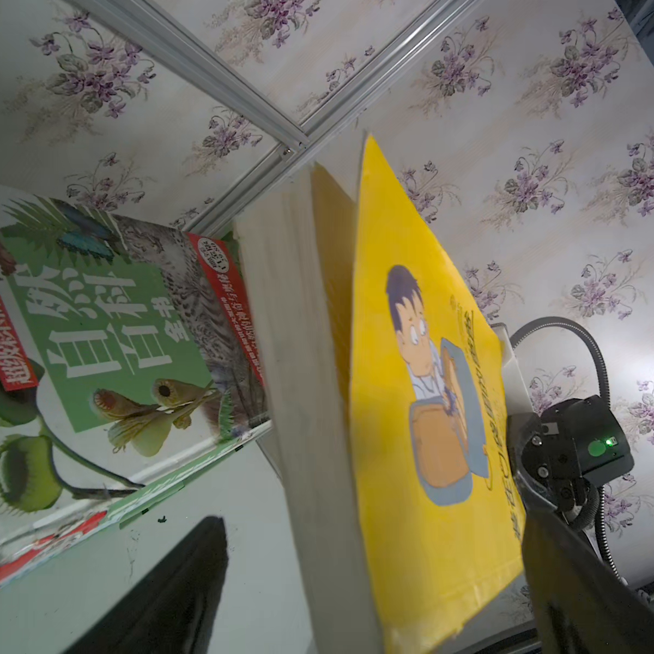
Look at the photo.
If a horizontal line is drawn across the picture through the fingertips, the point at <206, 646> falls below it.
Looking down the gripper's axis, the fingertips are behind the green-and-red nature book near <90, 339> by 4.6 inches.
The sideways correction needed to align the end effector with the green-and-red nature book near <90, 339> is 6.3 inches left.
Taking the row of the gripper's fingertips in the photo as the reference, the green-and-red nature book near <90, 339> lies above it.
